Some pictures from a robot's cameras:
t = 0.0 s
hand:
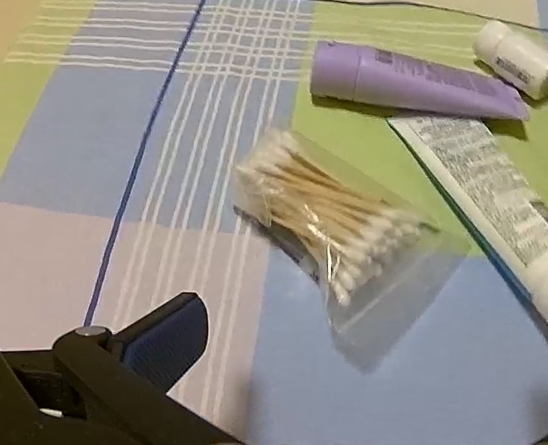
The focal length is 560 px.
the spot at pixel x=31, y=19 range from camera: 33.4 cm.
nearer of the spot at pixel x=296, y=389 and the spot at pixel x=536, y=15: The spot at pixel x=296, y=389.
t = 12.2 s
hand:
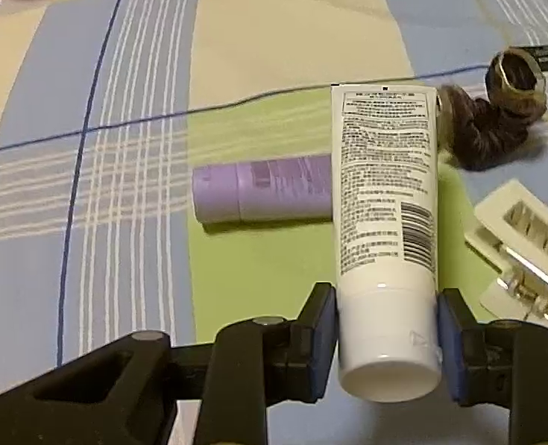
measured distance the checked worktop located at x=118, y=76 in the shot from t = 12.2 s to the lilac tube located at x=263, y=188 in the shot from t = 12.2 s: 17.1 cm.
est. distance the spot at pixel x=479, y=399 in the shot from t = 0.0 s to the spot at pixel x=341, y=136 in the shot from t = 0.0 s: 14.0 cm.
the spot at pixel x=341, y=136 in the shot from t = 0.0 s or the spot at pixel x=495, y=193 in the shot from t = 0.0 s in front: The spot at pixel x=495, y=193 in the shot from t = 0.0 s.
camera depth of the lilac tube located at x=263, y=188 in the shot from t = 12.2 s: 26.9 cm.
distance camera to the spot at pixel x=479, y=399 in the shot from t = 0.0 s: 19.7 cm.
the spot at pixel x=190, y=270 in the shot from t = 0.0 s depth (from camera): 23.6 cm.
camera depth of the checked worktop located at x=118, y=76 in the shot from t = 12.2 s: 37.4 cm.
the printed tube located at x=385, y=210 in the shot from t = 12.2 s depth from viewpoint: 16.3 cm.
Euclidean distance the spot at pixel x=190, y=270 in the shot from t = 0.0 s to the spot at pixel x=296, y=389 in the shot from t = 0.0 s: 6.7 cm.
